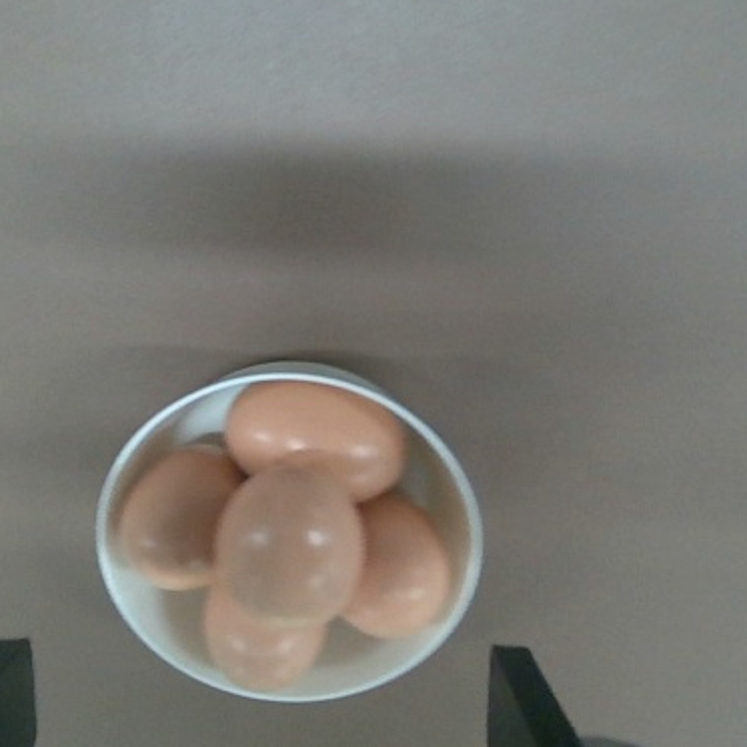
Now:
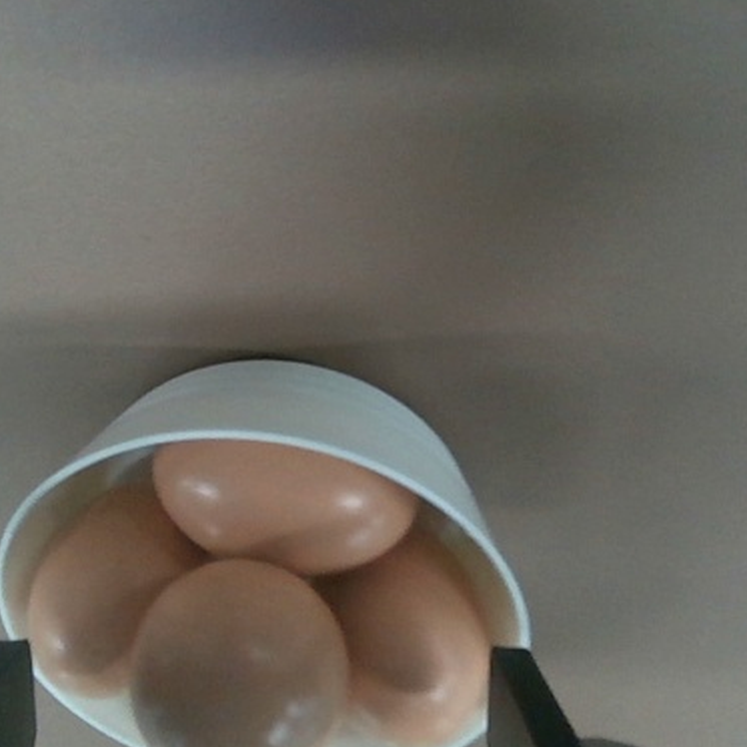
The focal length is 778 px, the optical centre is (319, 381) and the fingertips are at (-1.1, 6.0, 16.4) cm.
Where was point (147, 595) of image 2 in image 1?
[217, 502]
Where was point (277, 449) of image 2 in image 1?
[324, 389]
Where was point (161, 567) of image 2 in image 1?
[223, 487]
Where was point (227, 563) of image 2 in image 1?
[282, 471]
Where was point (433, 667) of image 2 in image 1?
[414, 574]
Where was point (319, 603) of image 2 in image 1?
[346, 504]
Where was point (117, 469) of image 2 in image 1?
[185, 436]
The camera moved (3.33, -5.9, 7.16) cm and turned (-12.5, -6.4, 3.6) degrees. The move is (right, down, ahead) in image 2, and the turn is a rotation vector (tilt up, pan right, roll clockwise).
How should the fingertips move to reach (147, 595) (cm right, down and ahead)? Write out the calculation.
In image 1: (217, 502)
Lens distortion: small
With the camera's turn undone = (217, 502) rotated by (12.5, 6.4, -3.6) degrees = (308, 334)
Disparity in y = 334 - 595 = -261 px
Pixels from centre = 334 - 381 = -47 px
Depth = (focal length · move down - pixels from centre · move ahead) / disparity = (778 · (-5.9) - (-47) · 7.16) / (-261) = (-4590.2 - (-336.52)) / (-261) = -4253.68 / (-261) = 16.3 cm
Right of the camera = (x - centre x) · depth / focal length = (147 - 319) · 16.3 / 778 = -3.6 cm
Down from the camera = (y - centre y) · depth / focal length = (595 - 381) · 16.3 / 778 = 4.5 cm
Offset = (right, down, depth) - fingertips = (-3.6, 4.5, 16.3) - (-1.1, 6.0, 16.4) = (-2.5, -1.5, -0.1) cm
Between the fingers? maybe
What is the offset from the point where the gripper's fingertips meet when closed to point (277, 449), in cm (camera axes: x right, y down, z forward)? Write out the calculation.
In image 1: (324, 389)
Lens distortion: small
With the camera's turn undone = (324, 389) rotated by (12.5, 6.4, -3.6) degrees = (408, 213)
Disparity in y = 213 - 449 = -236 px
Pixels from centre = 213 - 381 = -168 px
Depth = (focal length · move down - pixels from centre · move ahead) / disparity = (778 · (-5.9) - (-168) · 7.16) / (-236) = (-4590.2 - (-1202.88)) / (-236) = -3387.32 / (-236) = 14.4 cm
Right of the camera = (x - centre x) · depth / focal length = (277 - 319) · 14.4 / 778 = -0.8 cm
Down from the camera = (y - centre y) · depth / focal length = (449 - 381) · 14.4 / 778 = 1.3 cm
Offset = (right, down, depth) - fingertips = (-0.8, 1.3, 14.4) - (-1.1, 6.0, 16.4) = (0.3, -4.7, -2.0) cm
Between the fingers? no
